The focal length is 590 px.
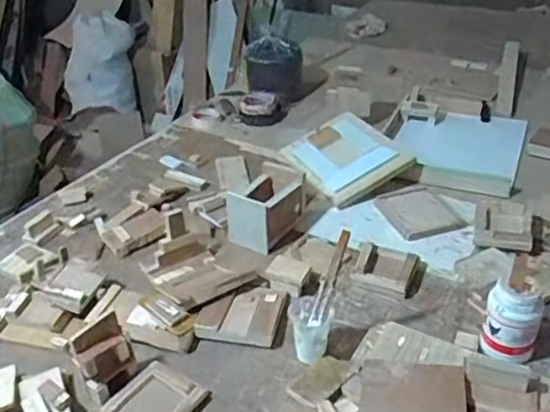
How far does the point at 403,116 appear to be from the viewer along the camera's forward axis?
1674mm

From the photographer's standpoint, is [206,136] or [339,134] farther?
[206,136]

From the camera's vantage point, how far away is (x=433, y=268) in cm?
114.4

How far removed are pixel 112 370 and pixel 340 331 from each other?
38.0cm

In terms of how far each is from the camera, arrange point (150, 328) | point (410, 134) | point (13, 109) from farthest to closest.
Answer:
point (13, 109) > point (410, 134) > point (150, 328)

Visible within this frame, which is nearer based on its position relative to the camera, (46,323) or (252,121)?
(46,323)

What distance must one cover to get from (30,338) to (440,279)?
29.26 inches

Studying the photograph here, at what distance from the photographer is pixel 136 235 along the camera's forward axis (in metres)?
1.246

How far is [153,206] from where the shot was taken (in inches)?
53.60

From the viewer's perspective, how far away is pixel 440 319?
102.8 cm

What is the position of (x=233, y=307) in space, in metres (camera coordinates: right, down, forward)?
(-0.072, 0.178, 1.040)

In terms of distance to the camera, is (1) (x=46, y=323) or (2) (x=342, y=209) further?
(2) (x=342, y=209)

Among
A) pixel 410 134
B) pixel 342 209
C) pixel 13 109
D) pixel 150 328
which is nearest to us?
pixel 150 328

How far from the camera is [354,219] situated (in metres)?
1.283

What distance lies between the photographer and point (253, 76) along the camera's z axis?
6.391ft

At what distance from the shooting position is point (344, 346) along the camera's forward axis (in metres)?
1.002

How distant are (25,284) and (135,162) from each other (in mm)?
524

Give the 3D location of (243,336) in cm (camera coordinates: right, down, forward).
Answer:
(-5.3, 21.7, 99.2)

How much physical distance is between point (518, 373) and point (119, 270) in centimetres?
75.1

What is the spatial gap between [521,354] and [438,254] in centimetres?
28.3

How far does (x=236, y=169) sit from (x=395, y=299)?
557 millimetres

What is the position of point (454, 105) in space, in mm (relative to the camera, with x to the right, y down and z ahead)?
(514, -289, 1707)

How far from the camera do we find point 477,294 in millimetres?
1070
